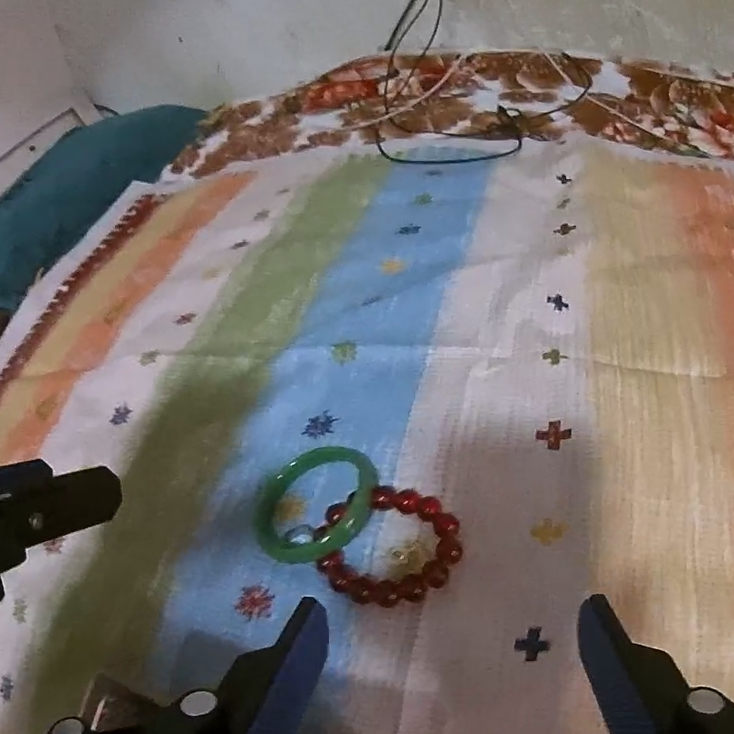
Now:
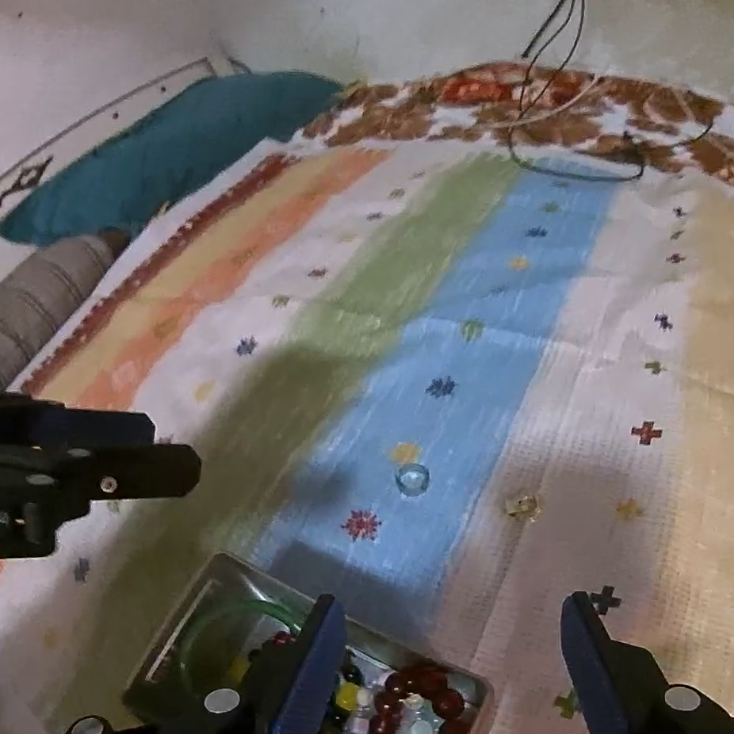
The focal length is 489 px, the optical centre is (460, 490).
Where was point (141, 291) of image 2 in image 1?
[24, 369]
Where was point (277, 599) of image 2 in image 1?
hidden
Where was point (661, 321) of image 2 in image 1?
[555, 302]
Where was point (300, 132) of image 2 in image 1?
[168, 168]
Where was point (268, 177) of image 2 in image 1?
[138, 221]
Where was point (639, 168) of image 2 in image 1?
[516, 141]
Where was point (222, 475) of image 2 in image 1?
[110, 569]
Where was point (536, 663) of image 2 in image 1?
[467, 728]
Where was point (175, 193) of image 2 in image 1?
[49, 257]
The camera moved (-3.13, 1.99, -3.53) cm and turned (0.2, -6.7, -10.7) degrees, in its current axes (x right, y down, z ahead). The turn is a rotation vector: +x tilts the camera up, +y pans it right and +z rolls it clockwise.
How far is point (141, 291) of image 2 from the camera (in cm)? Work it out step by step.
In image 1: (24, 369)
Lens distortion: too large to triangulate
Depth: about 48.5 cm
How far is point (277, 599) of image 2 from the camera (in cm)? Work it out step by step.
In image 1: hidden, so can't triangulate
Depth: about 21.9 cm
